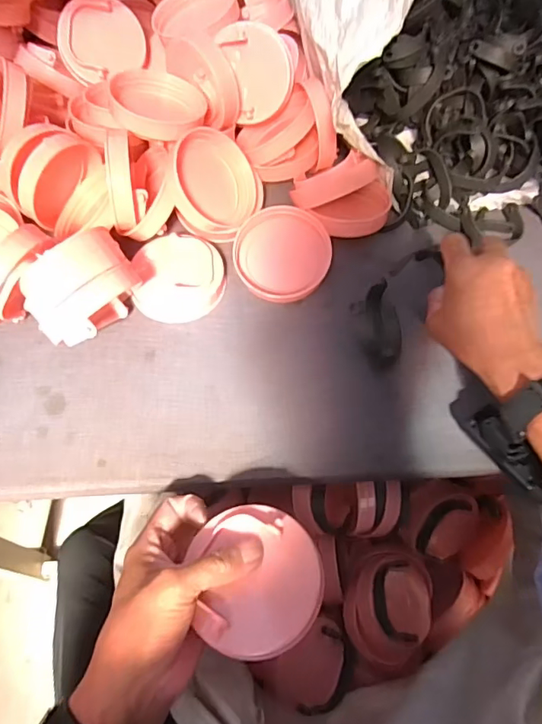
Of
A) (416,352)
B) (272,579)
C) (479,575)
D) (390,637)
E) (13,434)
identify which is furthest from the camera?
(479,575)

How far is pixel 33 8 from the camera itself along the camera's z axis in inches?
24.33

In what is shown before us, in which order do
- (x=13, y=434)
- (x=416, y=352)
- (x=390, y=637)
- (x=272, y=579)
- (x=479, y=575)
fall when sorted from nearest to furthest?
1. (x=272, y=579)
2. (x=13, y=434)
3. (x=416, y=352)
4. (x=390, y=637)
5. (x=479, y=575)

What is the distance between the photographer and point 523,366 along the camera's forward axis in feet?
1.209

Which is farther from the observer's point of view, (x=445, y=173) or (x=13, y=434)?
(x=445, y=173)

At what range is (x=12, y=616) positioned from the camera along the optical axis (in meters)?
1.024

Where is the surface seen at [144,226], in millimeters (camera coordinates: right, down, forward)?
(-128, -136, 506)

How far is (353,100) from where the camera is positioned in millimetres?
619

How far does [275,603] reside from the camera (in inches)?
13.08

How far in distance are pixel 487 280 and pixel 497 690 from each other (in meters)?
0.344

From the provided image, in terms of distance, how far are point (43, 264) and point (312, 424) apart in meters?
0.274

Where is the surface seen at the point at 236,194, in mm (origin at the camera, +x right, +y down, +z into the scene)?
(-37, -177, 533)

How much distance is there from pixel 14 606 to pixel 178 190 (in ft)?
3.188

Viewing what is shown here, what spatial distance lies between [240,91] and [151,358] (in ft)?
1.016

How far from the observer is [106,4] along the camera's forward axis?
56.7 cm

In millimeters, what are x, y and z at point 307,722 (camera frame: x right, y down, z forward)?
(38, 366, 510)

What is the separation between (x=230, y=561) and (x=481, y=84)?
60.7 centimetres

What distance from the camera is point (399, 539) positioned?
0.612 m

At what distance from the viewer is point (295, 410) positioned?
0.459 meters

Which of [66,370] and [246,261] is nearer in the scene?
[66,370]

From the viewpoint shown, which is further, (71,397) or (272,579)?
(71,397)

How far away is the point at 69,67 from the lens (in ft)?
1.896

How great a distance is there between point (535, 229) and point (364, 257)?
0.658 feet
